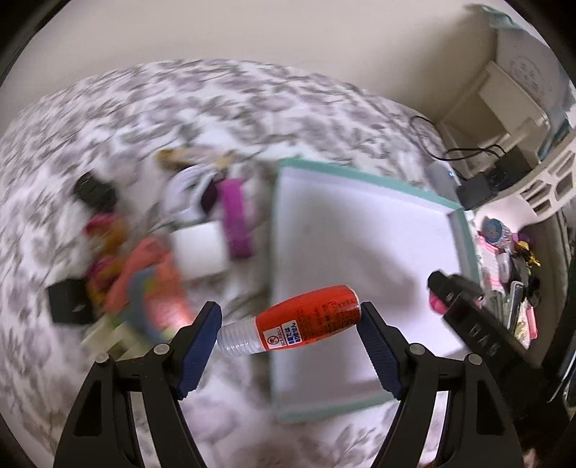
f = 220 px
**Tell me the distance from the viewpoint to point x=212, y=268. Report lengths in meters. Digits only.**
0.163

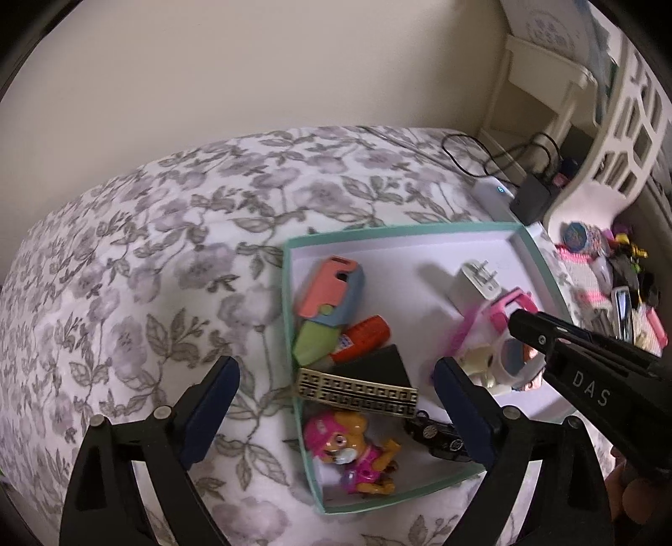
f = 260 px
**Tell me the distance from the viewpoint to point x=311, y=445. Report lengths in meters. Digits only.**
0.144

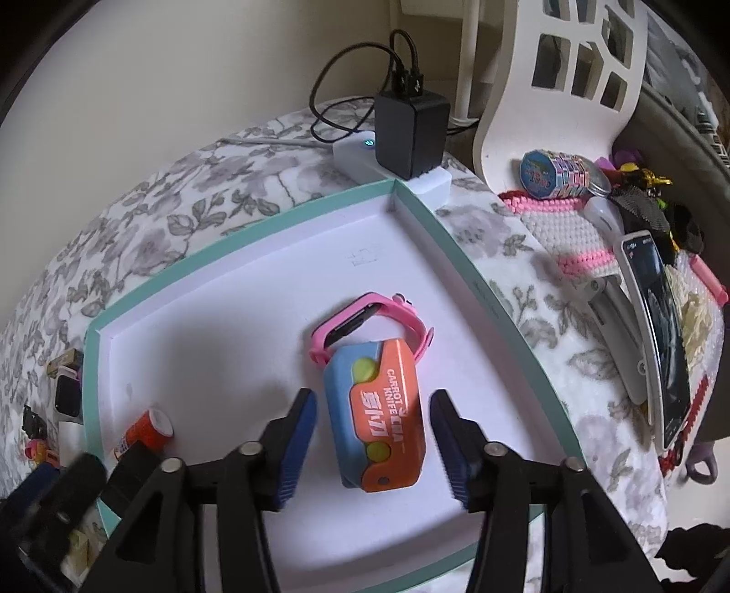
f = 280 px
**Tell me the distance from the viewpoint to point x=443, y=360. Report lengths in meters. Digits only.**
0.161

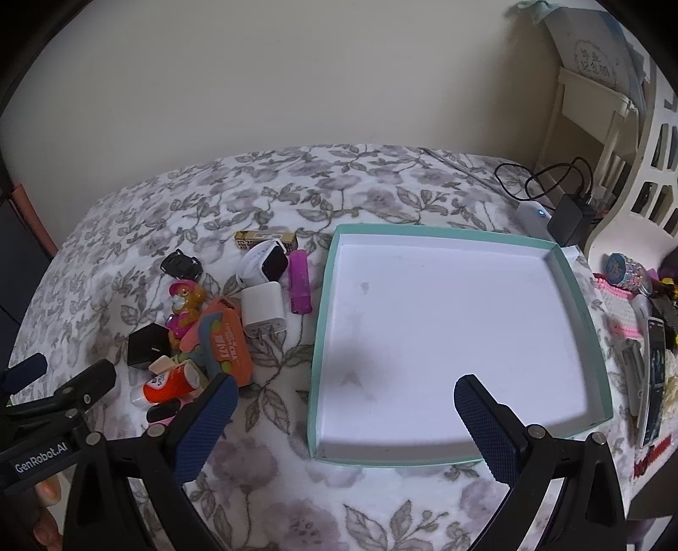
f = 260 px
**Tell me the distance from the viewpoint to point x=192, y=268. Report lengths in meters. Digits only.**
0.272

